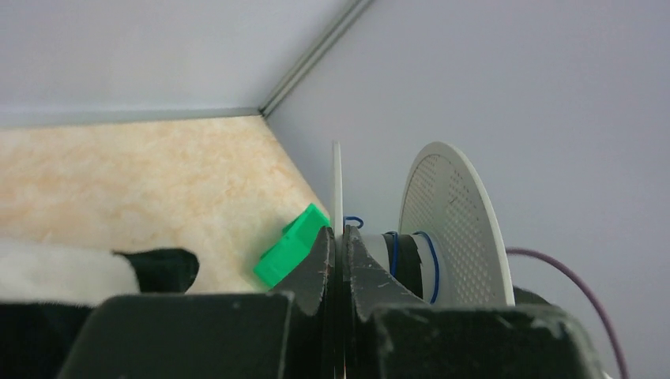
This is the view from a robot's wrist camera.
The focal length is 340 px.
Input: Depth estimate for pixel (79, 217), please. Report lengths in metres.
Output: About 0.443 metres.
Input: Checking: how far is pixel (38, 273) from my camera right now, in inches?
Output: About 9.5 inches.
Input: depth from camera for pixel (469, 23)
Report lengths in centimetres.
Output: About 67.5 centimetres.
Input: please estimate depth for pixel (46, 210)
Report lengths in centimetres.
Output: About 42.1 centimetres.
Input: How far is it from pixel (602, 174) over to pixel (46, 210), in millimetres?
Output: About 882 millimetres.
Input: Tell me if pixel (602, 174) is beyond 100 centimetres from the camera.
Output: No.
